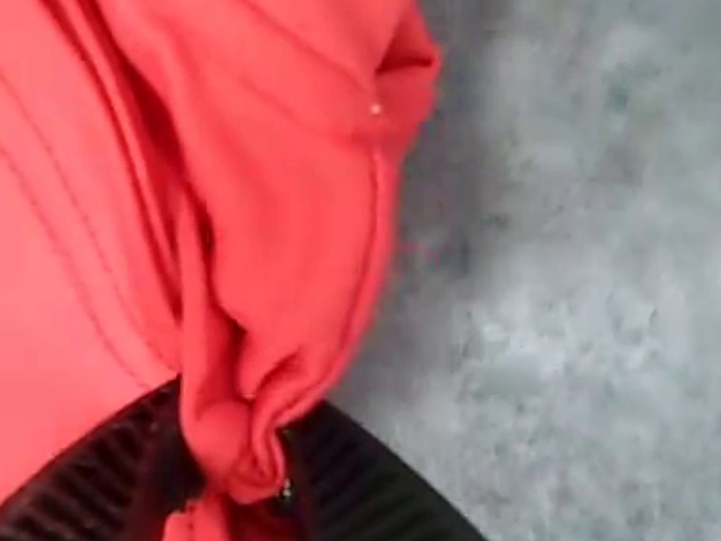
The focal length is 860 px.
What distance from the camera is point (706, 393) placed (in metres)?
0.141

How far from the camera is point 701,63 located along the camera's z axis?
0.120 meters

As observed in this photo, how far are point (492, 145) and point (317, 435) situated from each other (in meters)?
0.048

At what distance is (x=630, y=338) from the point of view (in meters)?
0.137

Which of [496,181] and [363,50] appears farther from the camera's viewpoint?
[496,181]

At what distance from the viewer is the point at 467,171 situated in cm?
12.6

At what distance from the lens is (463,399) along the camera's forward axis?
0.142m

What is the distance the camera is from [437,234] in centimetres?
13.0

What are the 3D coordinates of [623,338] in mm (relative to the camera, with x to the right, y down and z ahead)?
(41, 11, 138)

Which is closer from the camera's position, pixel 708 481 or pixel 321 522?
pixel 321 522

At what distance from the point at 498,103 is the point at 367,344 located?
0.138ft

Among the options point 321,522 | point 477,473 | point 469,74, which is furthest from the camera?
point 477,473

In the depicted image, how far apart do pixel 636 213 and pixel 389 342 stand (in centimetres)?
4.1

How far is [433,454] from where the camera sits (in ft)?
0.479

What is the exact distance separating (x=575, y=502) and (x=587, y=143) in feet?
0.205

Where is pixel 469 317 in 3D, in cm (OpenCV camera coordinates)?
(1.7, 0.7, 13.6)

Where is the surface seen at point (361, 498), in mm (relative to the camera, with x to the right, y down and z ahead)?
(0, 27, 103)

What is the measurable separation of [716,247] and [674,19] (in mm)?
34

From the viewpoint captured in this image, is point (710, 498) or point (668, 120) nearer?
point (668, 120)

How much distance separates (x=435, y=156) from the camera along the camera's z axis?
12.5 centimetres

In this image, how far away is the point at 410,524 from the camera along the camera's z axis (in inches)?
3.84

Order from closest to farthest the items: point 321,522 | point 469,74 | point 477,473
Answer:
1. point 321,522
2. point 469,74
3. point 477,473

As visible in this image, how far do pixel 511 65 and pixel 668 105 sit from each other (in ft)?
0.073
